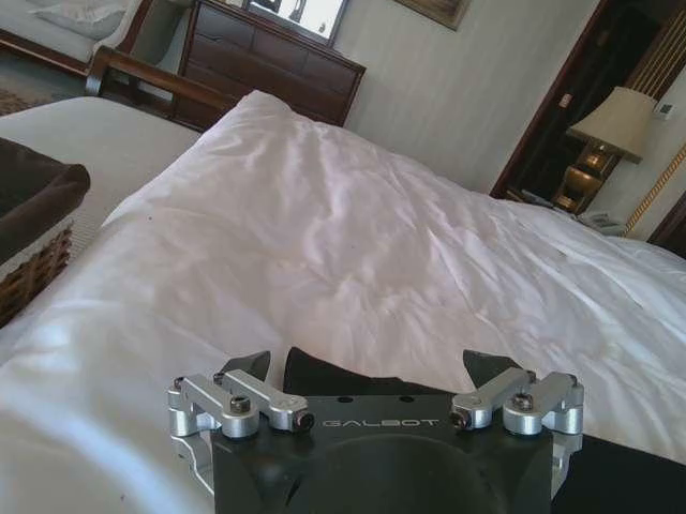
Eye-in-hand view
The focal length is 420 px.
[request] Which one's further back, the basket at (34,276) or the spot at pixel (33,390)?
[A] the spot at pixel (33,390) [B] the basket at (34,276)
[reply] [B] the basket at (34,276)
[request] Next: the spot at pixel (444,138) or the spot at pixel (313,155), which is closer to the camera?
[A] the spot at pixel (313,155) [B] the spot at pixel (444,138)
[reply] [A] the spot at pixel (313,155)
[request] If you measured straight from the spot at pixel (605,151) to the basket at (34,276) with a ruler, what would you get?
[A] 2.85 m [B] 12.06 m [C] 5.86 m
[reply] [A] 2.85 m
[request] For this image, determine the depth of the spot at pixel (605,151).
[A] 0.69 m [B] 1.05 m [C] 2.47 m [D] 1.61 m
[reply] [C] 2.47 m
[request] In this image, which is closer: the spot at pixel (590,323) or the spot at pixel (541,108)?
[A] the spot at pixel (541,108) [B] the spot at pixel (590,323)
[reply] [B] the spot at pixel (590,323)
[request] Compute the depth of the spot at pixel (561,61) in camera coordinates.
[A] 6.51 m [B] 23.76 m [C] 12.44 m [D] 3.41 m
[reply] [D] 3.41 m
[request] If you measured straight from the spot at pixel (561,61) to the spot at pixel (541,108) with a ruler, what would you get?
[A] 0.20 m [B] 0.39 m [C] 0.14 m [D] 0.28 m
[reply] [B] 0.39 m
